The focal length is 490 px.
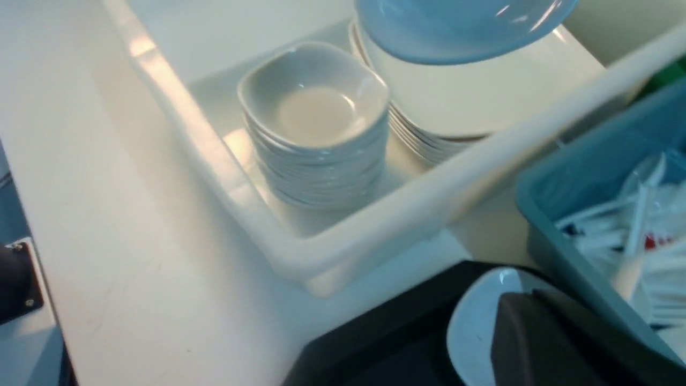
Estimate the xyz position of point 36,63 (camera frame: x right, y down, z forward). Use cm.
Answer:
(-42.2, -18.5, 64.9)

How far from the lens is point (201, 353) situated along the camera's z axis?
434mm

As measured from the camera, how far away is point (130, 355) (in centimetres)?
43.3

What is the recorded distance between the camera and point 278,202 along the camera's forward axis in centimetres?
52.0

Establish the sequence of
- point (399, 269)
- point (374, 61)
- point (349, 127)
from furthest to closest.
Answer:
point (374, 61), point (399, 269), point (349, 127)

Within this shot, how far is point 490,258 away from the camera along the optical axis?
0.486 metres

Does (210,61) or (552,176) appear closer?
(552,176)

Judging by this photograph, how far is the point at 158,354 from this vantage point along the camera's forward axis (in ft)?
1.424

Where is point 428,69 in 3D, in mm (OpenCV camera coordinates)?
(83, -146, 538)

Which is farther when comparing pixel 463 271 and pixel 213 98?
pixel 213 98

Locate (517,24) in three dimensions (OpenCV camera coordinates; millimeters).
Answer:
(99, -107, 294)

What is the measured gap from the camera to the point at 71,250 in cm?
49.1

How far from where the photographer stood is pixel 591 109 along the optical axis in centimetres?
42.3

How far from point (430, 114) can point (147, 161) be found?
1.052ft

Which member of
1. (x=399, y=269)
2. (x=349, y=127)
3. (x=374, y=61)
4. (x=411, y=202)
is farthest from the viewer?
(x=374, y=61)

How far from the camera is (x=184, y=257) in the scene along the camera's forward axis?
48.7cm

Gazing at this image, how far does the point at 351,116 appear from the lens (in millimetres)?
416

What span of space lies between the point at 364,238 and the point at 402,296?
11.7 centimetres

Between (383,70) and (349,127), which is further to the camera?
(383,70)

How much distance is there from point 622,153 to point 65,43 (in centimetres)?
71.4

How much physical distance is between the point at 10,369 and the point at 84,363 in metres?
0.070

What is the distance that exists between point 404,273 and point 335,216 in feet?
0.311

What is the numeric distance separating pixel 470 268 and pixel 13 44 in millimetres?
682
